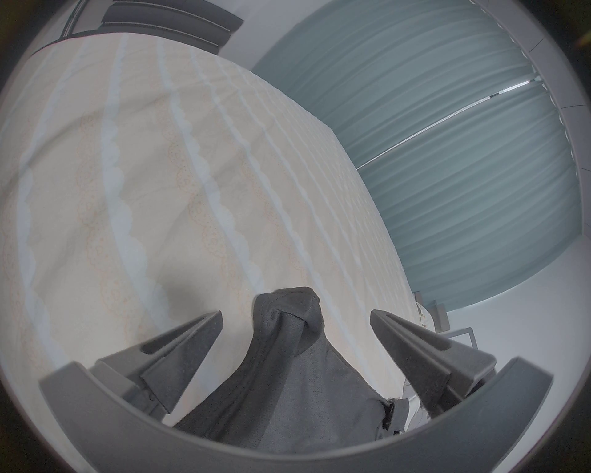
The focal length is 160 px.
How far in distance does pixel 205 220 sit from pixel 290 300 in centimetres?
9.3

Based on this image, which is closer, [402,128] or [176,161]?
[176,161]

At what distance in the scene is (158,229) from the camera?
0.087 metres

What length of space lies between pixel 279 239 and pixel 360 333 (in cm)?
20.2

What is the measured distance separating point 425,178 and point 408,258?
2.258 ft

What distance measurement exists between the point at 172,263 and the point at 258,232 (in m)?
0.083

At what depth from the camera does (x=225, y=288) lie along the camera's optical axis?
0.358 ft

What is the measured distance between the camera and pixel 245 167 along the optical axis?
0.571 feet

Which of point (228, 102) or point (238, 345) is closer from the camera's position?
point (238, 345)

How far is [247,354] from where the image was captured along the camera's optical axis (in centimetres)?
9.8

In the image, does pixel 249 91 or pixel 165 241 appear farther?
pixel 249 91

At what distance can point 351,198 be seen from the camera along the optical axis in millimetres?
483

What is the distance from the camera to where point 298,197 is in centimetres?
23.7

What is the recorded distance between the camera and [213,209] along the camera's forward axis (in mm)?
125

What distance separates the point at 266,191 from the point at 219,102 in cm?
16.8

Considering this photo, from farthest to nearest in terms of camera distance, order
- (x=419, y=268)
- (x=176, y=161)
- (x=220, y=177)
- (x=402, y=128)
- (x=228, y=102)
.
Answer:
(x=419, y=268) > (x=402, y=128) > (x=228, y=102) > (x=220, y=177) > (x=176, y=161)

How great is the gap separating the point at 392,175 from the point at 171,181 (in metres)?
1.381

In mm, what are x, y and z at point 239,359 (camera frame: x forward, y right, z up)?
(93, -40, -88)

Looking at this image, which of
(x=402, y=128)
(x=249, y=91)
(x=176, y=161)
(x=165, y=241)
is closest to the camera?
(x=165, y=241)

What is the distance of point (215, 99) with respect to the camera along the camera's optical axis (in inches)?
7.03

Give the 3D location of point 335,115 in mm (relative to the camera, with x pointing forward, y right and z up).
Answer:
(1118, 340, 1003)

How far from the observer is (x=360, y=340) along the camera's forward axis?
0.213 m

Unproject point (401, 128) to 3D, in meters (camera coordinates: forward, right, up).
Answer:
(0.920, 0.805, 0.808)
